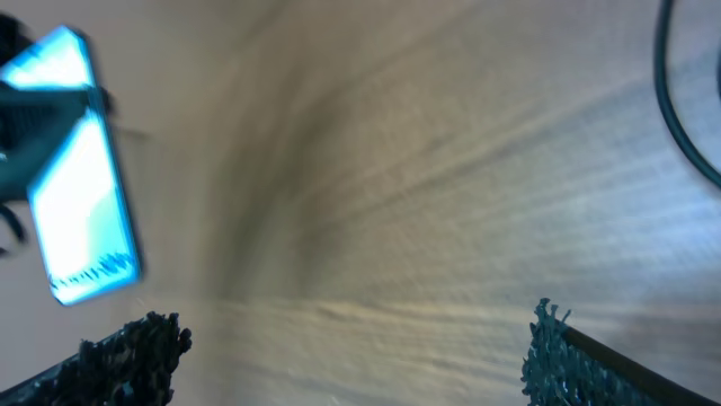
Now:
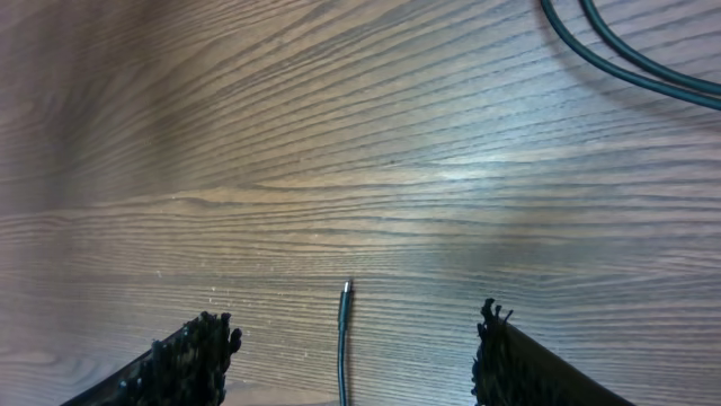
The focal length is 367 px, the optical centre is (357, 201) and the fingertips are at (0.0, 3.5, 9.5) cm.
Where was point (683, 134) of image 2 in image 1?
out of view
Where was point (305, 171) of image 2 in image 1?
[421, 298]
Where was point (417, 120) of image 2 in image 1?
[532, 254]
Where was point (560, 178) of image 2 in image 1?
out of view
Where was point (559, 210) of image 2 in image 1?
out of view
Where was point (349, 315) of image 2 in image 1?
out of view
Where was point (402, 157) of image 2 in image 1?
[518, 294]
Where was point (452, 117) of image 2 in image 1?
[574, 257]
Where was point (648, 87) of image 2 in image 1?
out of view
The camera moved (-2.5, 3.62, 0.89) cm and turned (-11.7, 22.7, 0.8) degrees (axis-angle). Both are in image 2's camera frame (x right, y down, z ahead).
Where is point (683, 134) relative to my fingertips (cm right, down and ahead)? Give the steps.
In image 1: out of view, so can't triangulate
Depth by eye ≈ 18.4 cm
Right of the camera ≈ 16.6 cm
Down from the camera ≈ -3.4 cm
Offset = (right, down, depth) − fingertips = (16.6, -3.4, 18.4) − (0.0, 3.5, 9.5) = (16.6, -6.9, 8.9) cm
Between the fingers? no
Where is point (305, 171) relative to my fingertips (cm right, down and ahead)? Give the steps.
In image 1: (421, 298)
Lens distortion: small
Corrected for the turn = (421, 298) rotated by (11.7, -22.7, -0.8) degrees = (274, 221)
Shift in y = 221 − 171 = 50 px
Pixels from centre = 221 − 201 = 20 px
Depth = (focal length × move down − pixels from centre × move ahead) ÷ shift = (367 × 3.62 − 20 × 0.89) ÷ 50 = (1328.54 − 17.8) ÷ 50 = 1310.74 ÷ 50 = 26.2 cm
Right of the camera = (x − centre x) × depth ÷ focal length = (305 − 357) × 26.2 ÷ 367 = -3.7 cm
Down from the camera = (y − centre y) × depth ÷ focal length = (171 − 201) × 26.2 ÷ 367 = -2.1 cm
Offset = (right, down, depth) − fingertips = (-3.7, -2.1, 26.2) − (0.0, 3.5, 9.5) = (-3.7, -5.6, 16.7) cm
Between the fingers? no
